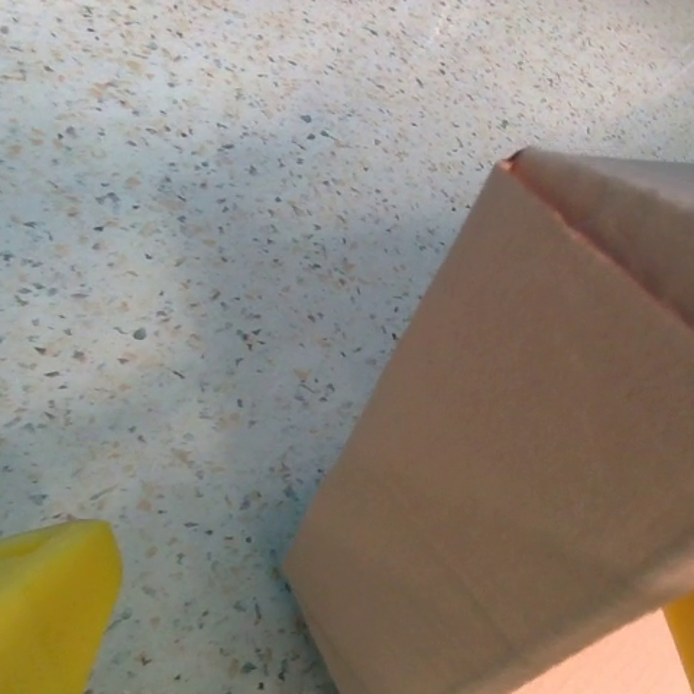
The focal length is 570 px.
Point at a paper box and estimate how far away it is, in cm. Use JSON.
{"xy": [586, 437], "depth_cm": 5.9}
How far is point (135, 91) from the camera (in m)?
0.181
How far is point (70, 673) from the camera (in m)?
0.082
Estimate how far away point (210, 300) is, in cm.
16.1
